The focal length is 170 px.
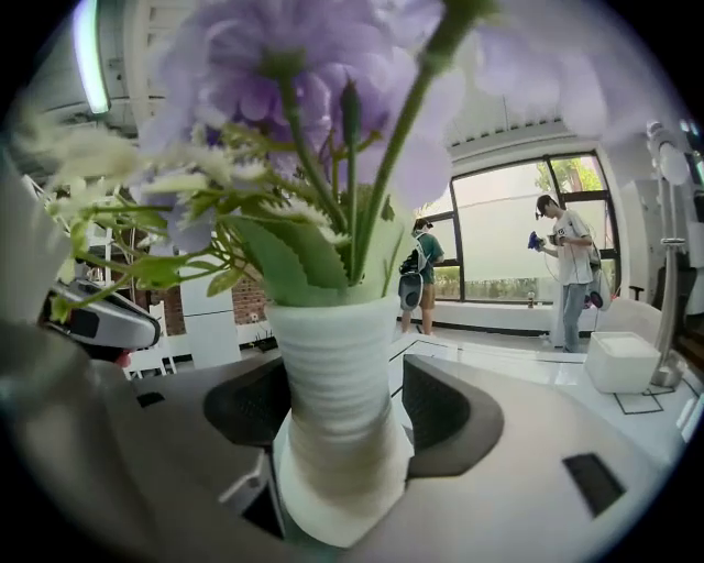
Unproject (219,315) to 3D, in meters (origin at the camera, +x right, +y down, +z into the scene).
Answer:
(-1.392, 0.401, 1.486)

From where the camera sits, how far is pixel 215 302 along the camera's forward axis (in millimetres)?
1454

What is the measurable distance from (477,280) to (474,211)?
1.114 meters

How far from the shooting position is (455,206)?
7.834 feet

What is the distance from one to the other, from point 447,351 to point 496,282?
8.489 ft

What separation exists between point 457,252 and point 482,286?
680 mm

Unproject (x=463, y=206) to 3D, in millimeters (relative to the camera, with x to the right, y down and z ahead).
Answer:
(1877, -1182, 2321)

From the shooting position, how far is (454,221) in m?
2.422

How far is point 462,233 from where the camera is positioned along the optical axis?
93.43 inches

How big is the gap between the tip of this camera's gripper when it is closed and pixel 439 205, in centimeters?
322.7

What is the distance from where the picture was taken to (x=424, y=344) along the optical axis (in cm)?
43.2

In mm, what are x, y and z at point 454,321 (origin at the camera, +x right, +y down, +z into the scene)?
(1643, 694, 2320)

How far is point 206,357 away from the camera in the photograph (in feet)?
4.565

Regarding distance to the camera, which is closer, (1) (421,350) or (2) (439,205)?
(1) (421,350)

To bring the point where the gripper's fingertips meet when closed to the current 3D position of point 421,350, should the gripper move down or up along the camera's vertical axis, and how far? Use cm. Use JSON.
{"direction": "down", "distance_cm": 14.1}

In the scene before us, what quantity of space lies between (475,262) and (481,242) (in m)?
0.324

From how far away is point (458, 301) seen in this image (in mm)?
2467

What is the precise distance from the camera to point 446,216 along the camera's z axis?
2.528 metres

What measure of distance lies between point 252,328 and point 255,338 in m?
0.162

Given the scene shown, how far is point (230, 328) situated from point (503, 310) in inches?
136.16

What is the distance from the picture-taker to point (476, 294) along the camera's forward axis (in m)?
2.271
